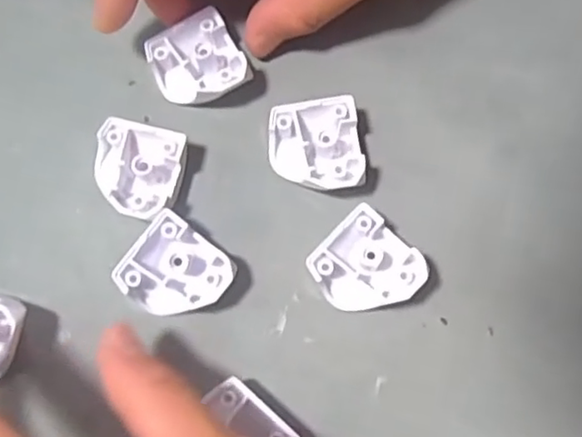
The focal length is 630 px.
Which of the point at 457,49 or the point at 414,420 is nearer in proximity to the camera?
the point at 414,420

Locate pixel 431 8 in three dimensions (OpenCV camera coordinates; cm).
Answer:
(5.4, -8.1, 24.4)

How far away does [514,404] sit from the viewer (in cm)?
21.8

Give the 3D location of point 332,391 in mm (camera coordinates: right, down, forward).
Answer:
(14, 58, 216)

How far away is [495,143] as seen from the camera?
235 millimetres

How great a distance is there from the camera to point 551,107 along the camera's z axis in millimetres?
239

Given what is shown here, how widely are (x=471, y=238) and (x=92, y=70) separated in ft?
0.50

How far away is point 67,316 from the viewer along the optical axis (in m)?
0.21

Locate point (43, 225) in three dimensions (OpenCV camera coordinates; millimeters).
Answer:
(-88, 3, 220)

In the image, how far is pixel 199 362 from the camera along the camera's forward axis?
8.43 inches

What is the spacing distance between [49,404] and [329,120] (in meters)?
0.13

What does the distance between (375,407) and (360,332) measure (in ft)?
0.08

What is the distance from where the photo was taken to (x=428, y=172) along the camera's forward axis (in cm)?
23.3

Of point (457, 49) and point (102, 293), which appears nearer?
point (102, 293)

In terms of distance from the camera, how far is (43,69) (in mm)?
232

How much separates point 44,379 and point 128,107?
0.10 meters

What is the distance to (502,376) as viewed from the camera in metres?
0.22

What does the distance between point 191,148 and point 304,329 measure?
76 millimetres

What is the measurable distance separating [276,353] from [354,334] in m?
0.03

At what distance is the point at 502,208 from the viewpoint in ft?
0.76
